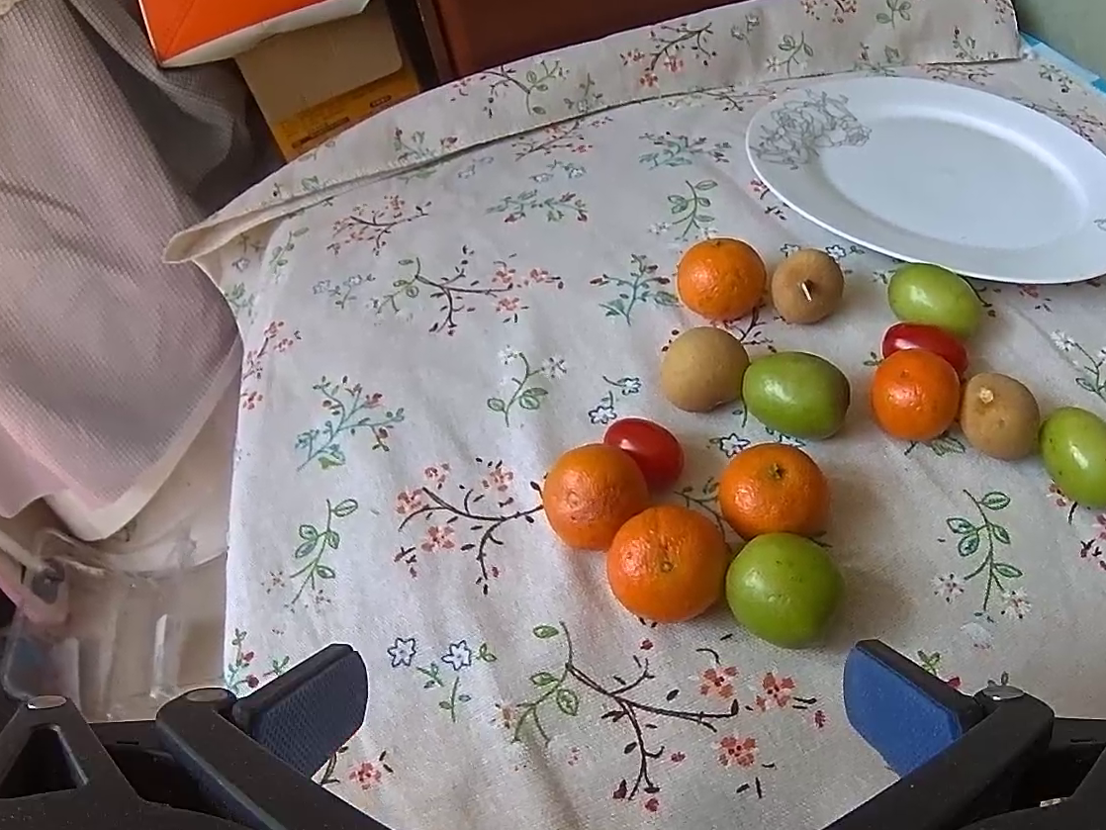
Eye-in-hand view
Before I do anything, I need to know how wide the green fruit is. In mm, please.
30 mm
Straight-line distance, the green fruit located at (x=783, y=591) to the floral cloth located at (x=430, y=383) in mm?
165 mm
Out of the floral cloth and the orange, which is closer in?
the orange
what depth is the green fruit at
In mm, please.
183 mm
